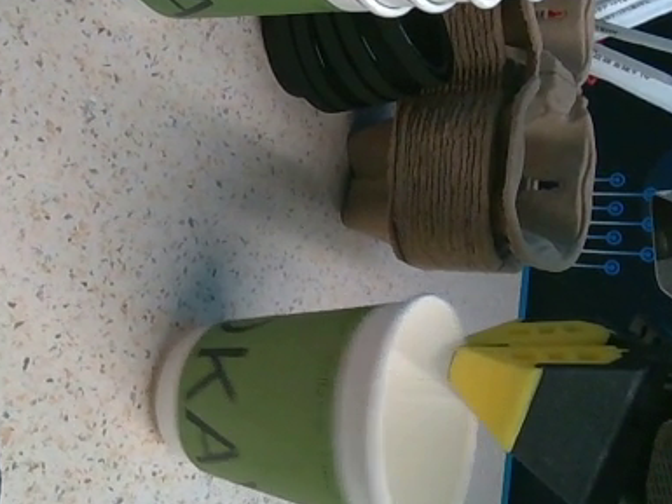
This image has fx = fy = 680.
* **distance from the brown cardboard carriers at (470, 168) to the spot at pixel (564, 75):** 8.4 cm.
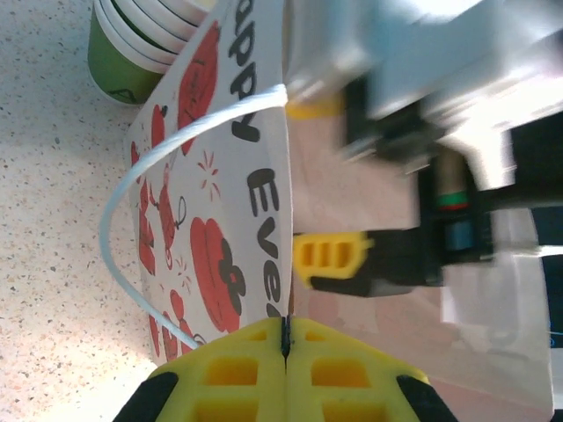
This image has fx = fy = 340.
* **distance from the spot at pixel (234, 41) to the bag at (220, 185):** 5.6 cm.
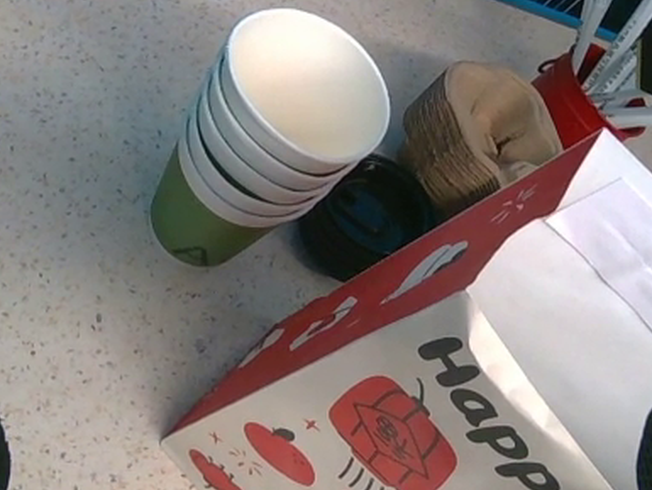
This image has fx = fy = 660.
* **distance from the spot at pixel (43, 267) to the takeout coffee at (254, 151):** 16.9 cm.
